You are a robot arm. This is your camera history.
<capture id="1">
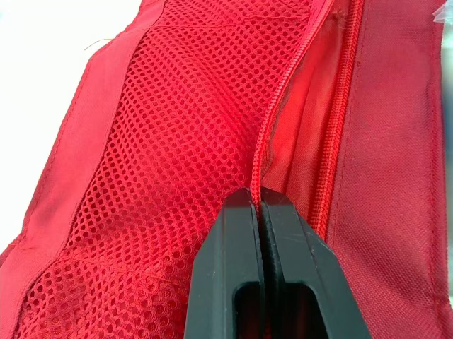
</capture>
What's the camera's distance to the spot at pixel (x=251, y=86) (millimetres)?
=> 125 mm
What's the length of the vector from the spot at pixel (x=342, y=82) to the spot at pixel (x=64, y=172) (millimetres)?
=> 152 mm
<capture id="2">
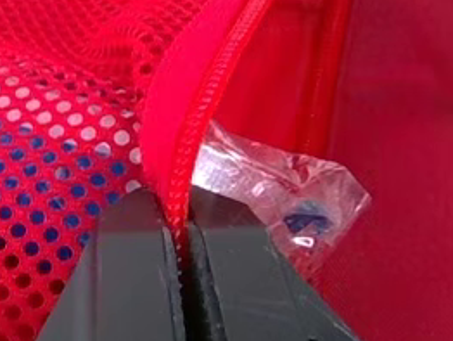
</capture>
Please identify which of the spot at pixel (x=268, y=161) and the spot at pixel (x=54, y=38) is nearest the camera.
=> the spot at pixel (x=268, y=161)
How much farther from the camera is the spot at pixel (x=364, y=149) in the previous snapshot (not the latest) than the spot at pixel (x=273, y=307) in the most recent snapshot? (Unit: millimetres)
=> 39 mm
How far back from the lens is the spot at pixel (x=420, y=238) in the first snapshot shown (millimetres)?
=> 88 mm
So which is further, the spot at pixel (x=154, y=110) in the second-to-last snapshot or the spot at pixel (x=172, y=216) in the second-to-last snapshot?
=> the spot at pixel (x=154, y=110) in the second-to-last snapshot
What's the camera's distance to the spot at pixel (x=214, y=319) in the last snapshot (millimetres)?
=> 66 mm
